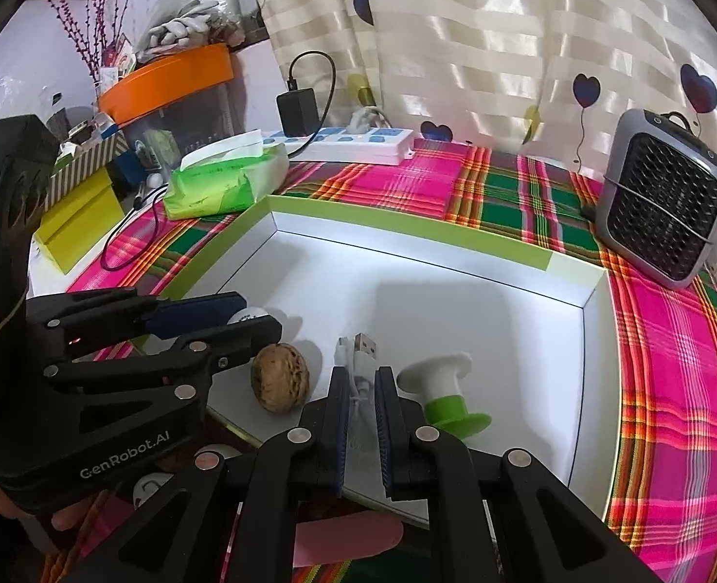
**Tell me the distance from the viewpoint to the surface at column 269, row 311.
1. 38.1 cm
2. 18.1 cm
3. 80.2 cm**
2. 18.1 cm

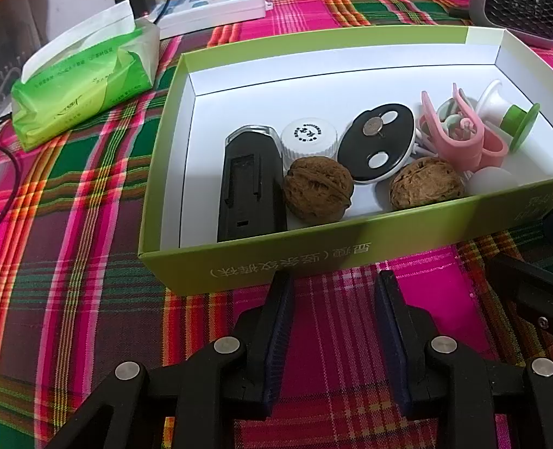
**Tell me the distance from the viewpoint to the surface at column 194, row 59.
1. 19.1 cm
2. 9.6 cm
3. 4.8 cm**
1. 19.1 cm

